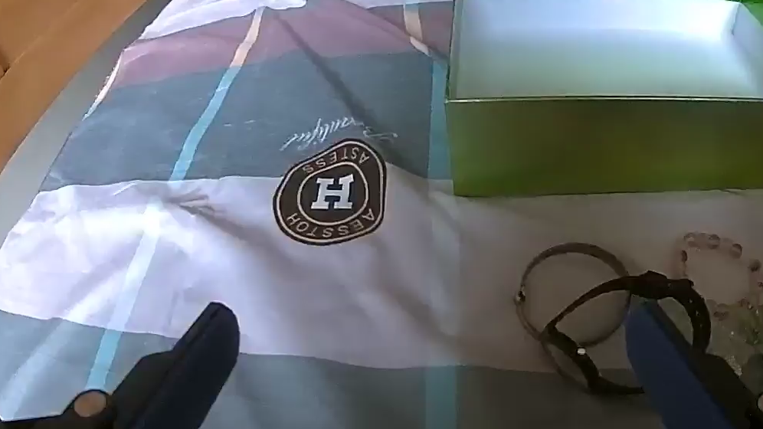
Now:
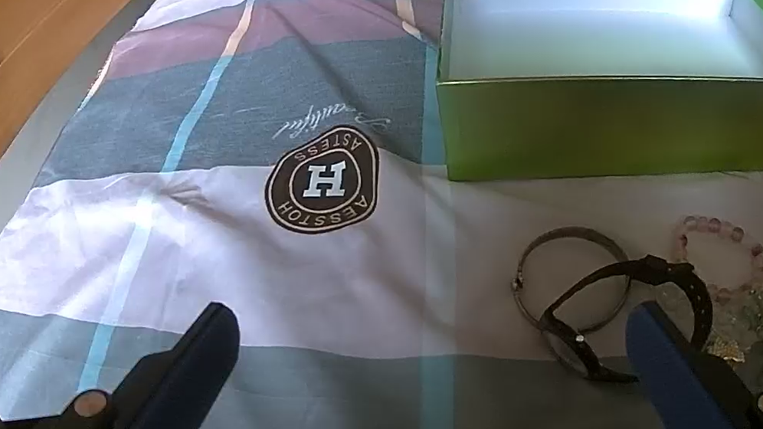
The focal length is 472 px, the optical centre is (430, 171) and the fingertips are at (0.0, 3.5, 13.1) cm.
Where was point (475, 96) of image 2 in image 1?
[482, 113]
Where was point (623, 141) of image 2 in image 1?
[626, 159]
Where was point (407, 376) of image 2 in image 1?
[412, 386]
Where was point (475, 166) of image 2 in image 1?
[480, 182]
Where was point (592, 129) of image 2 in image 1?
[595, 147]
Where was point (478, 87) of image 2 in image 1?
[485, 105]
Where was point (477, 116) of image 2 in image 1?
[484, 133]
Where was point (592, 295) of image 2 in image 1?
[594, 309]
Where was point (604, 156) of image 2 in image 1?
[606, 174]
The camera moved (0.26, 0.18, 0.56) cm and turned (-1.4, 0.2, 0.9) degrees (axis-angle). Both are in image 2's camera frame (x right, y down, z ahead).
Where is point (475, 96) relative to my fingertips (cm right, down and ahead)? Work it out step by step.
Match in image 1: (482, 113)
Lens distortion: small
Without the rotation = (482, 113) rotated by (1.4, -0.2, -0.9) degrees = (479, 100)
Disparity in x = 479 - 475 = 4 px, too small to triangulate
Estimated depth: about 22.8 cm
Right of the camera = (x - centre x) * depth / focal length = (475 - 430) * 22.8 / 472 = 2.2 cm
Down from the camera = (y - centre y) * depth / focal length = (96 - 171) * 22.8 / 472 = -3.6 cm
Offset = (right, down, depth) - fingertips = (2.2, -3.6, 22.8) - (0.0, 3.5, 13.1) = (2.2, -7.1, 9.7) cm
Is that point where the fingertips would close? no
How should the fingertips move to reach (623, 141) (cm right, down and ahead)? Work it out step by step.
Match in image 1: (626, 159)
Lens distortion: small
Without the rotation = (626, 159) rotated by (1.4, -0.2, -0.9) degrees = (624, 144)
Disparity in y = 144 - 141 = 3 px, too small to triangulate
Estimated depth: about 24.2 cm
Right of the camera: about 10.5 cm
Down from the camera: about -1.6 cm
Offset = (right, down, depth) - fingertips = (10.5, -1.6, 24.2) - (0.0, 3.5, 13.1) = (10.5, -5.1, 11.1) cm
Is that point where the fingertips would close? no
